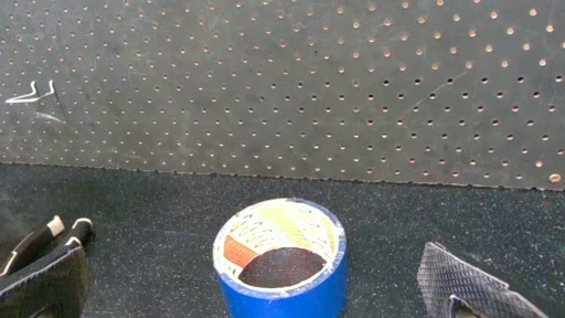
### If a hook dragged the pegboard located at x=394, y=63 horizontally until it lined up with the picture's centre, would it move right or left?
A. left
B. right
A. left

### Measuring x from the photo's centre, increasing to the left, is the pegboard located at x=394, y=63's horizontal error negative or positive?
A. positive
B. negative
B. negative

